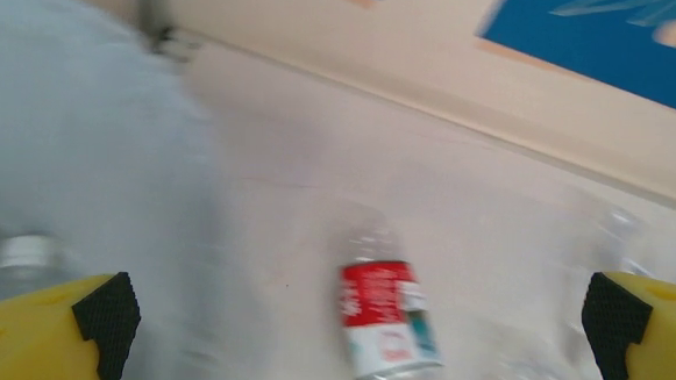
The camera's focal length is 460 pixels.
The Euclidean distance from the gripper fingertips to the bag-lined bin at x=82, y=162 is 0.19 meters.
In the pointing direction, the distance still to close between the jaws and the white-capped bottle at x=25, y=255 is 0.14 meters.
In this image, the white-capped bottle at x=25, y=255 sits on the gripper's left.
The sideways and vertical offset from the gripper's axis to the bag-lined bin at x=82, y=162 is 0.14 meters to the left and 0.04 meters down.
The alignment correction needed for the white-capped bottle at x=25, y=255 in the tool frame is 0.20 meters to the left and 0.11 meters down.
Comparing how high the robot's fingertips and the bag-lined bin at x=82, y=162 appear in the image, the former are lower.
